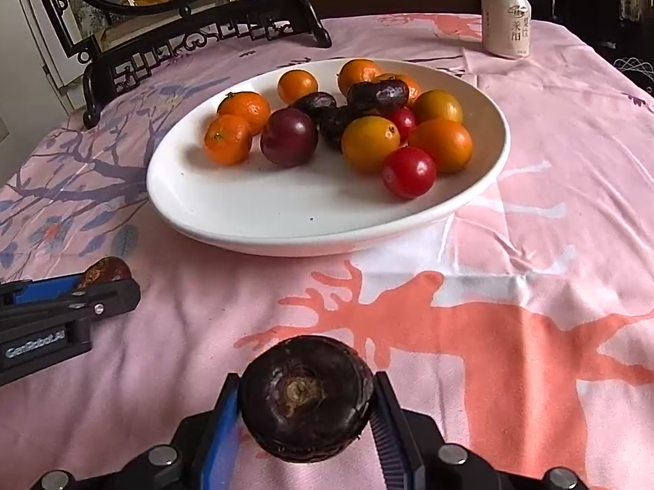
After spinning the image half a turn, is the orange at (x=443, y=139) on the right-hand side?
no
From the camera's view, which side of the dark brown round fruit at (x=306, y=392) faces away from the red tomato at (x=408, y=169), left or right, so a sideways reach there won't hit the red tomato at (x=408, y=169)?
left
